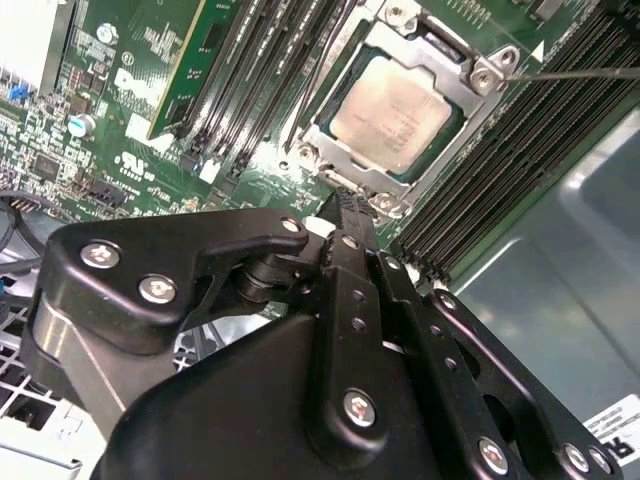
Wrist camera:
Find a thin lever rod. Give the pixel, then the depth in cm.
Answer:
(585, 73), 13.0 centimetres
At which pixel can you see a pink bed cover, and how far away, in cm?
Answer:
No pink bed cover in view, so I can't say.
